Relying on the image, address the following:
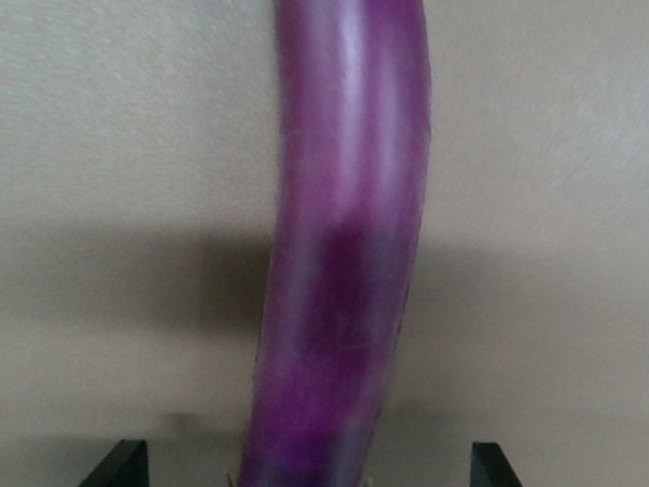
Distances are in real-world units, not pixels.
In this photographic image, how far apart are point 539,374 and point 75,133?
0.576ft

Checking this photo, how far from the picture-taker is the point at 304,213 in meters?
0.140

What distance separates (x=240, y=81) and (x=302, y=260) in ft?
0.196

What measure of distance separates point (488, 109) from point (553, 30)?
35 mm

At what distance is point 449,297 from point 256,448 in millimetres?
79

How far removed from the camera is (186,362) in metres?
0.174

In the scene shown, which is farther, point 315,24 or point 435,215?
point 435,215

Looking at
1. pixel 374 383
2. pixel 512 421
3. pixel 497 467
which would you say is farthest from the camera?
pixel 512 421

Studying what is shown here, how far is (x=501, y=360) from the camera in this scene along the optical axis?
19.5 cm

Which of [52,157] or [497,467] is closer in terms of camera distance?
[497,467]

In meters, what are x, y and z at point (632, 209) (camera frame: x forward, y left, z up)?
(0.191, -0.111, 0.012)

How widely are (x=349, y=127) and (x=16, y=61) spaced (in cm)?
9.4

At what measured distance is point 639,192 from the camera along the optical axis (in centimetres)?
19.1

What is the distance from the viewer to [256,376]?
0.160 metres

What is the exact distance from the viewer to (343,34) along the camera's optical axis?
0.423 ft

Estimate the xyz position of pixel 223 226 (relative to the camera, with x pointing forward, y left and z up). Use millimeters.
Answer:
(170, 31, 5)

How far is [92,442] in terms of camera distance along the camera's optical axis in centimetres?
17.3

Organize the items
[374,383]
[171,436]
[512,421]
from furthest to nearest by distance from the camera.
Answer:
[512,421], [171,436], [374,383]

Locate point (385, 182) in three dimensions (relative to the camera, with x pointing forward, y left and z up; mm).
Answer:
(136, -15, 15)

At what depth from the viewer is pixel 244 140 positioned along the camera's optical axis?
166 mm

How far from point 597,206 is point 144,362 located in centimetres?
16.1

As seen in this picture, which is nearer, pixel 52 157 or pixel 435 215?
pixel 52 157

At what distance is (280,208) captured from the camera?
150mm
